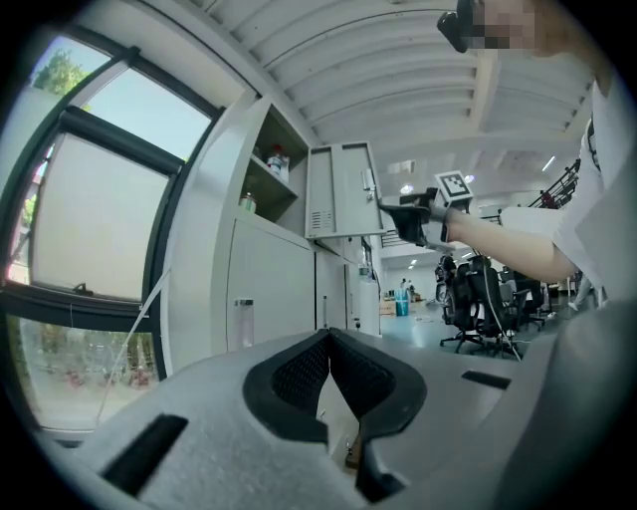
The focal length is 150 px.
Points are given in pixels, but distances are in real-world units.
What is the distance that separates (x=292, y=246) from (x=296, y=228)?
0.455 feet

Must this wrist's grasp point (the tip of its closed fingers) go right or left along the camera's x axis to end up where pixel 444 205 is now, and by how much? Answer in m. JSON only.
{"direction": "right", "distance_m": 0.218}

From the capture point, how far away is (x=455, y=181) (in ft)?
0.725

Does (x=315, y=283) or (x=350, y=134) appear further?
(x=350, y=134)

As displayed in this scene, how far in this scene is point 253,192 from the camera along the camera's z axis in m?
0.511

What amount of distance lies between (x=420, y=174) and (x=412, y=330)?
4.995 meters

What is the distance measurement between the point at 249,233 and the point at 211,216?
85 millimetres

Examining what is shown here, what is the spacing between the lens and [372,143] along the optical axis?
149.7 centimetres

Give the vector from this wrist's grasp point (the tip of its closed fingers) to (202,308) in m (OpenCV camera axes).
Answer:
(-0.212, 0.038, 0.100)

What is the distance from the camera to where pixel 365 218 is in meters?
0.481

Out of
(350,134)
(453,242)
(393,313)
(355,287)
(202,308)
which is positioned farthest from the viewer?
(393,313)

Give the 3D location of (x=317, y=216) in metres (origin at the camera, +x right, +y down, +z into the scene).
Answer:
(-0.018, -0.132, 0.507)

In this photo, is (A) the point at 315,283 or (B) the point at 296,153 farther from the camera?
(B) the point at 296,153

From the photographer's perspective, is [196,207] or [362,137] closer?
[196,207]

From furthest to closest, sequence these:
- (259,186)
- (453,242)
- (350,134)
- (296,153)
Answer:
(350,134), (296,153), (259,186), (453,242)

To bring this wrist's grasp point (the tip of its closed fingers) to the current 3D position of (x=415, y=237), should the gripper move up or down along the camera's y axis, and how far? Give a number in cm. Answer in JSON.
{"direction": "up", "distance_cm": 9.3}

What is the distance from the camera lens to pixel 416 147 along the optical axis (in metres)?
1.301

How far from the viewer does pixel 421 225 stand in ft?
0.908

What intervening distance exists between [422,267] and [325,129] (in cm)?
626.8

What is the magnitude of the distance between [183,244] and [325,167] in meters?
0.558

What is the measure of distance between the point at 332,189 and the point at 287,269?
0.330m

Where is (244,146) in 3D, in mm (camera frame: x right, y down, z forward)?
(-178, -247, 278)

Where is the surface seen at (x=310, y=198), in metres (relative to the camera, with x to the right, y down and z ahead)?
(-0.044, -0.203, 0.521)

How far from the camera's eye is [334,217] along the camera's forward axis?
48.9 centimetres

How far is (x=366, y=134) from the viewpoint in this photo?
4.717 feet

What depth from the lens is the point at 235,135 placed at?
0.330 meters

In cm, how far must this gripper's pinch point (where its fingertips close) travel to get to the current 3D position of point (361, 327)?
97.5
